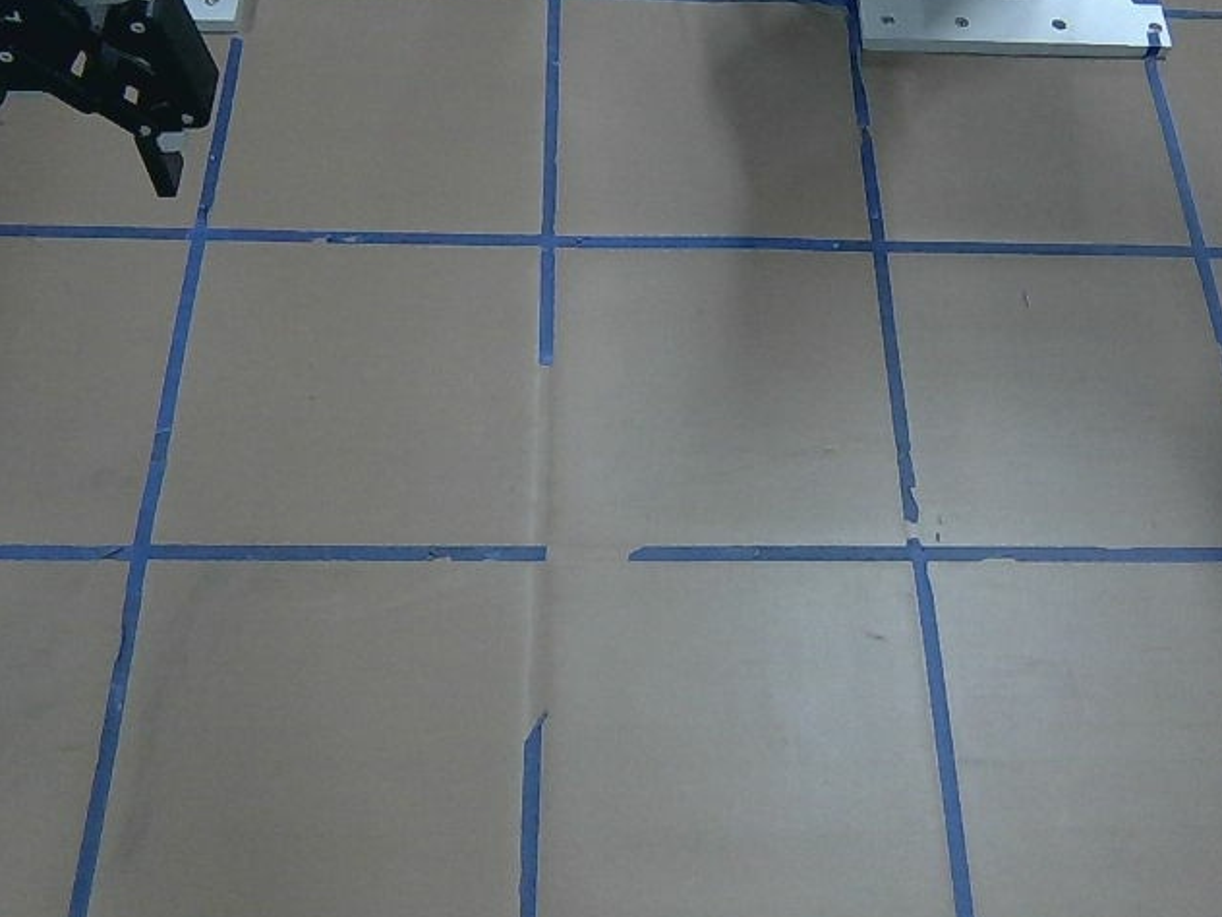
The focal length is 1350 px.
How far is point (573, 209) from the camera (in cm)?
98.5
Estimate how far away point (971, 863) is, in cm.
77.2
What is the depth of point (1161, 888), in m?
0.77
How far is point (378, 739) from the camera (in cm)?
79.2
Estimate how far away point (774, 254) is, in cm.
98.0
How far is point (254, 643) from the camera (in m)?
0.82
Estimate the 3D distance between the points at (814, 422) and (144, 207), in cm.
50.1
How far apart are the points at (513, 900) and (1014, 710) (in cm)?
31.8
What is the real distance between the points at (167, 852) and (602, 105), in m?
0.59
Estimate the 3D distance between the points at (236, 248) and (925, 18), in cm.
56.5
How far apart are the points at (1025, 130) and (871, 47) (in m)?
0.14
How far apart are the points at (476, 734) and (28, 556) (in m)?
0.30
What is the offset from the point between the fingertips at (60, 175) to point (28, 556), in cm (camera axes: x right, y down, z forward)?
-13.7, 20.1, 26.6
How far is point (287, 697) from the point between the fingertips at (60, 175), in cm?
36.5
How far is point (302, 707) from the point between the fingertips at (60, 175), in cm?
36.9
